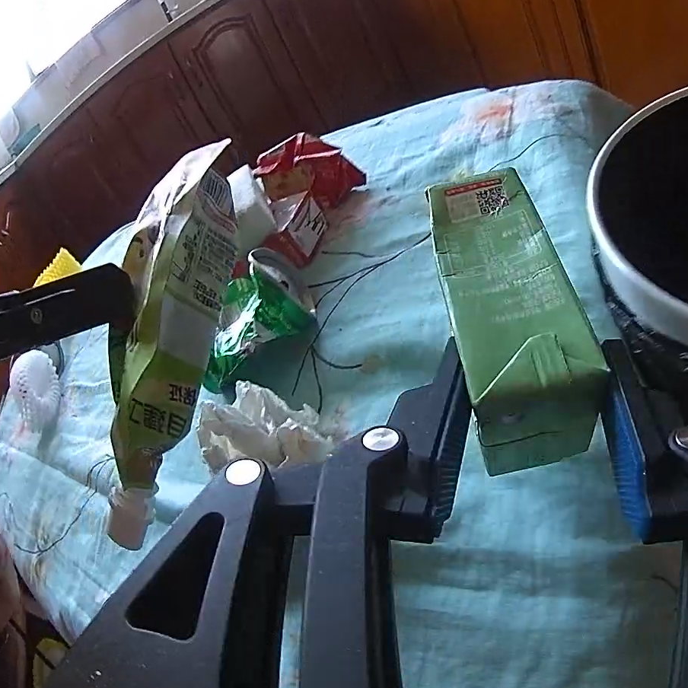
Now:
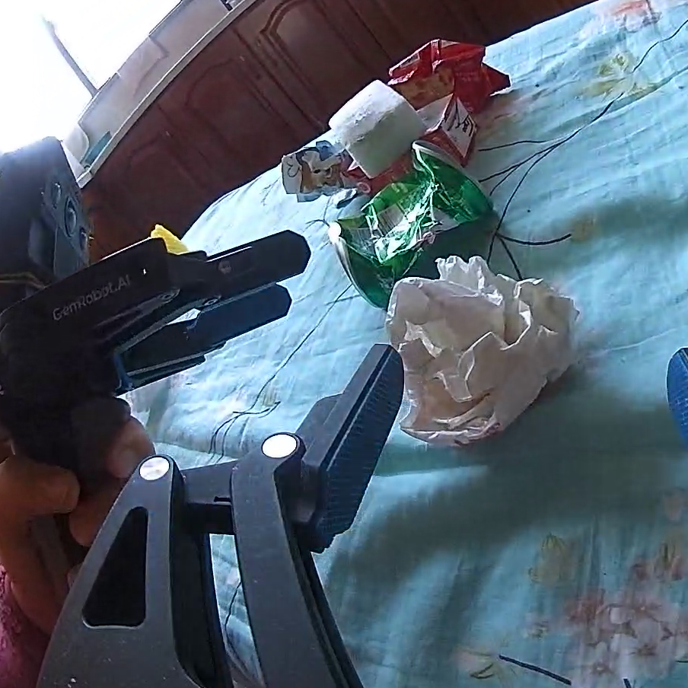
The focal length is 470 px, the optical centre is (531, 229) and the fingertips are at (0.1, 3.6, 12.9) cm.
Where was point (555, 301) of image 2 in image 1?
[306, 443]
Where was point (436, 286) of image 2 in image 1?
[225, 412]
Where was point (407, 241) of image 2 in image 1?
[233, 346]
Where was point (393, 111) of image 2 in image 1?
[250, 206]
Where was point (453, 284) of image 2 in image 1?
[238, 411]
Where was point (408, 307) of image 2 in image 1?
[205, 425]
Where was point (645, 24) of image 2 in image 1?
[498, 138]
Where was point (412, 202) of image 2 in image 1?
[244, 307]
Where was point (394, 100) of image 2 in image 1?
[252, 195]
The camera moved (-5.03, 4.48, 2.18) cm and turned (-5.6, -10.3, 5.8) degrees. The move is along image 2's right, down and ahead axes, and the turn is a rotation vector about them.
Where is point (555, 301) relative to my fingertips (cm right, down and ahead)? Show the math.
Same point in image 1: (306, 443)
Lens distortion: too large to triangulate
Depth ~ 14.2 cm
Right of the camera = (x - centre x) * depth / focal length = (555 - 531) * 14.2 / 470 = 0.7 cm
Down from the camera = (y - centre y) * depth / focal length = (301 - 229) * 14.2 / 470 = 2.2 cm
From the fingertips = (right, down, depth) - fingertips = (0.7, 2.2, 14.2) - (0.1, 3.6, 12.9) = (0.6, -1.4, 1.3) cm
Is that point where the fingertips would close? no
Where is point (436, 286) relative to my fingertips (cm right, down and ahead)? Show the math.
Same point in image 1: (225, 412)
Lens distortion: too large to triangulate
Depth ~ 14.0 cm
Right of the camera = (x - centre x) * depth / focal length = (436 - 531) * 14.0 / 470 = -2.8 cm
Down from the camera = (y - centre y) * depth / focal length = (286 - 229) * 14.0 / 470 = 1.7 cm
From the fingertips = (right, down, depth) - fingertips = (-2.8, 1.7, 14.0) - (0.1, 3.6, 12.9) = (-2.9, -1.9, 1.1) cm
Is that point where the fingertips would close? no
